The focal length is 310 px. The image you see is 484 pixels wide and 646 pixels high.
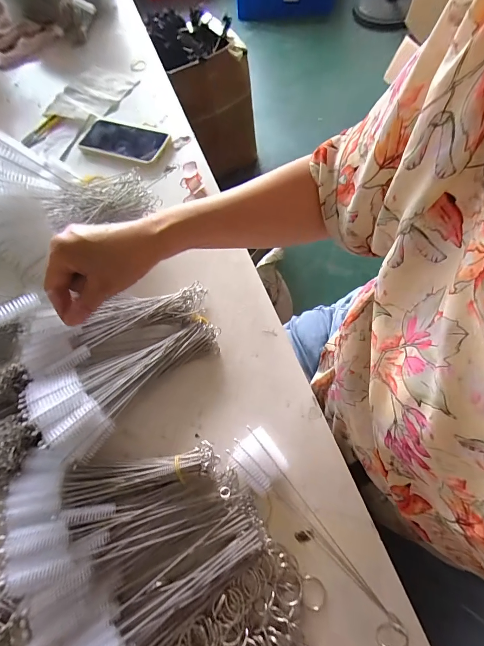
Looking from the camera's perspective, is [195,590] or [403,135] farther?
[195,590]

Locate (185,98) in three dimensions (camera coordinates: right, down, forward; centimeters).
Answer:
(-21.1, -83.7, 115.8)

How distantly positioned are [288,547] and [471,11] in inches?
15.44

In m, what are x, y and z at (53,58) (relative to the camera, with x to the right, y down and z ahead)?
(-0.429, -0.603, 0.708)

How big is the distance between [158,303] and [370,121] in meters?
0.283

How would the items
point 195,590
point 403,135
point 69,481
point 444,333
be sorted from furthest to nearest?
point 69,481 > point 195,590 > point 403,135 > point 444,333

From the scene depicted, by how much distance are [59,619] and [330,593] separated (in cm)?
23.9

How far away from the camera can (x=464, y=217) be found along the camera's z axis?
16.8cm

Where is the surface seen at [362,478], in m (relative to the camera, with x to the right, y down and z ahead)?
(0.133, 0.172, 0.343)

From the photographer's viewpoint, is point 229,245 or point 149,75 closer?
point 229,245

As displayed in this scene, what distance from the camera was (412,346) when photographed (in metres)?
0.202

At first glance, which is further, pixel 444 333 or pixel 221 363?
pixel 221 363

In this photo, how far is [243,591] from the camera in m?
0.286

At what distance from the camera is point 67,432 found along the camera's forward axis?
0.935ft

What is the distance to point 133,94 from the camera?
2.000ft

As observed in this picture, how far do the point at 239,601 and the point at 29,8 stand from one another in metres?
1.148

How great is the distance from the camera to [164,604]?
28.0 cm

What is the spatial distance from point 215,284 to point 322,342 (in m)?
0.168

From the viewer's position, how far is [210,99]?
117.9cm

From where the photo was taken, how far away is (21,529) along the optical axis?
0.284 metres

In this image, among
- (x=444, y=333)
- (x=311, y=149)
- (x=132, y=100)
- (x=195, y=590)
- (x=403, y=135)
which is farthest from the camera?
(x=311, y=149)

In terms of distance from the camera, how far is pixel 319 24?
1353 mm

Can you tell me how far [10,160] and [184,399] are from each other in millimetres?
344
